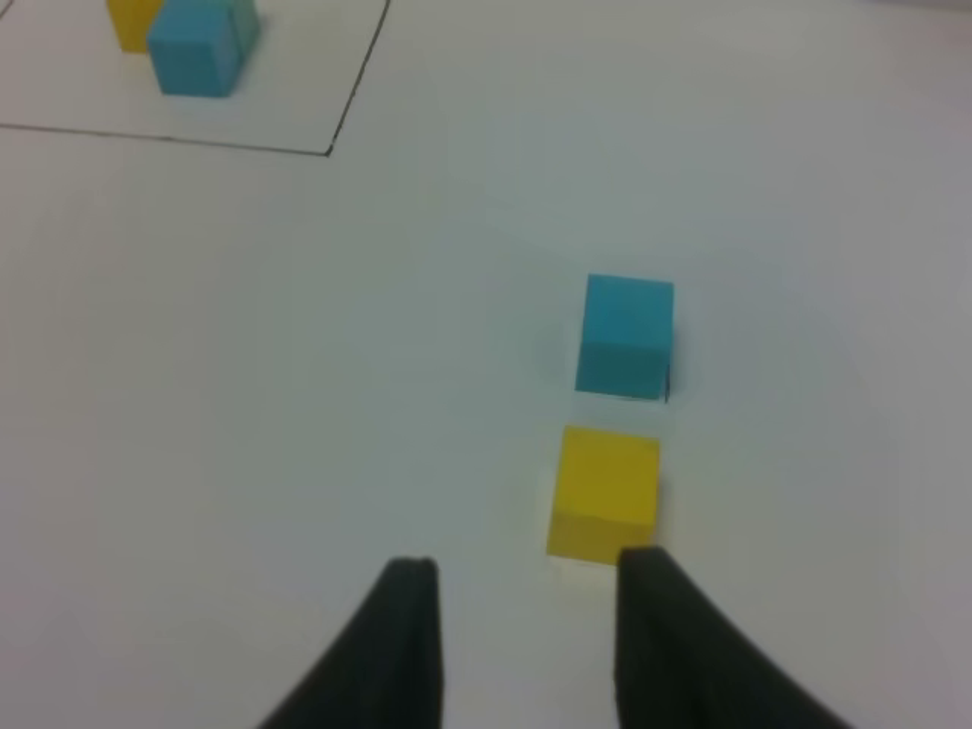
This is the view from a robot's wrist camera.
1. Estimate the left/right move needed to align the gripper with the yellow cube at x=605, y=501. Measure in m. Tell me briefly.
About 0.04 m right, I think.
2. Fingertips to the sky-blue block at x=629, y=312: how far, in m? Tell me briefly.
Looks like 0.31 m.
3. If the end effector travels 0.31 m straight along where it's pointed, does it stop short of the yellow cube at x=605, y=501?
Nope.
